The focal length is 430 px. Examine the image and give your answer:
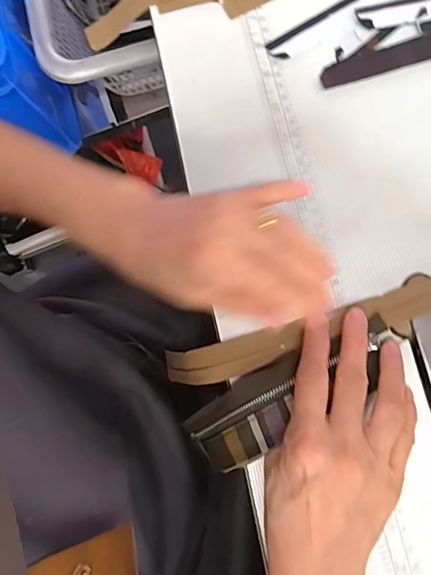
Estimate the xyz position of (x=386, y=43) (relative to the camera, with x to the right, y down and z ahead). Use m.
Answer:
(0.131, -0.186, 0.291)

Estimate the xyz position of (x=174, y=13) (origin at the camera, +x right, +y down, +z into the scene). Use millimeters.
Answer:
(-32, -218, 314)

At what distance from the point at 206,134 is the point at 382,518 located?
0.848 feet

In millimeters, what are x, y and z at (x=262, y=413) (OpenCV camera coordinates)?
(31, 72, 276)

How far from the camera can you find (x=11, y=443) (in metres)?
0.240

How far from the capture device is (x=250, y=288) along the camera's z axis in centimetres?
22.8

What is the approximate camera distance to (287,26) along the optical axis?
30.1cm

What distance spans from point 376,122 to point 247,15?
13.3 centimetres

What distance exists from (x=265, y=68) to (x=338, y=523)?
293mm

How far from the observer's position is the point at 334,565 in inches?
9.52

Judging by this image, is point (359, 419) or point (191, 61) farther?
point (191, 61)

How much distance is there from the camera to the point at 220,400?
295mm

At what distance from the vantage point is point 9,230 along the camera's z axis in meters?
0.907

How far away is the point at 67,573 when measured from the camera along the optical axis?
0.216m

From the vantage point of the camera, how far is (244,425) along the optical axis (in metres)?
0.283

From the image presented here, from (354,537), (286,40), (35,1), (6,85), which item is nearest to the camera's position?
(354,537)

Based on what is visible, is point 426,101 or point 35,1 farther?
point 35,1

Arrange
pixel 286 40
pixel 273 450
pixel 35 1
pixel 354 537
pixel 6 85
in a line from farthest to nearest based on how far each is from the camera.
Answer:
pixel 35 1 > pixel 6 85 > pixel 286 40 > pixel 273 450 > pixel 354 537

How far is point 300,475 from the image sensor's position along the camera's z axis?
240 mm

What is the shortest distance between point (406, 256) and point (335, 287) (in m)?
0.054

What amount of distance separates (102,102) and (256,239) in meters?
0.454

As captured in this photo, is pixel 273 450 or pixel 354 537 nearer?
pixel 354 537

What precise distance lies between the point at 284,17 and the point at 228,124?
3.97 inches
